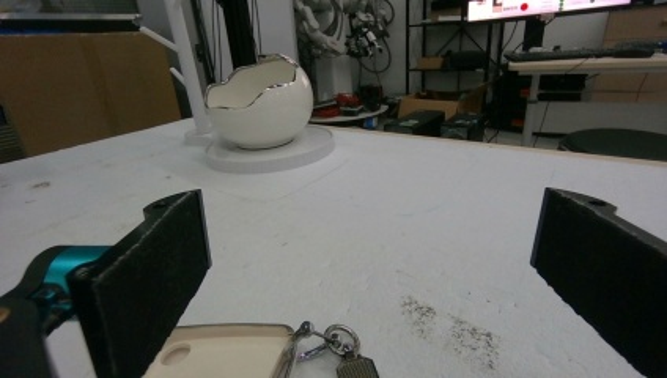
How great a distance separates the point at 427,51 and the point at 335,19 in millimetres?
903

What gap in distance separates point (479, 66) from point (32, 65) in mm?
2646

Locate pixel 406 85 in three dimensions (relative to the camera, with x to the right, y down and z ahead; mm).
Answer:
(686, -956, 3186)

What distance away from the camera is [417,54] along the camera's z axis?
10.297 ft

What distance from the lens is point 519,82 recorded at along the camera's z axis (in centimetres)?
234.6

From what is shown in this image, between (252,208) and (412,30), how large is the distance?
10.561 feet

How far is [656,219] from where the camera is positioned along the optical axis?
9.27 inches

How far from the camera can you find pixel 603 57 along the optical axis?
3.726 feet

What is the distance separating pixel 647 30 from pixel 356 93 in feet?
6.855

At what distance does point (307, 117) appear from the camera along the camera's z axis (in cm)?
42.2

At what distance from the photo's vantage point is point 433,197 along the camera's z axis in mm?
295

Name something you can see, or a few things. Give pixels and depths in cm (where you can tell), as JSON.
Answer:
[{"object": "small key ring", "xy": [334, 339]}, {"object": "key fob", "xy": [224, 352], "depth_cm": 16.2}]

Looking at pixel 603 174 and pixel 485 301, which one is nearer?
pixel 485 301

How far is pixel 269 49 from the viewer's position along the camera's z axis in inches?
87.51

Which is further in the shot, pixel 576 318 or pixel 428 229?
pixel 428 229

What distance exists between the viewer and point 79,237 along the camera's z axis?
0.280m

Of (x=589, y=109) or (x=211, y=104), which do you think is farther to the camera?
(x=589, y=109)

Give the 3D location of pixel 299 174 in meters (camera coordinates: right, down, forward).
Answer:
(-0.036, -0.016, 0.374)
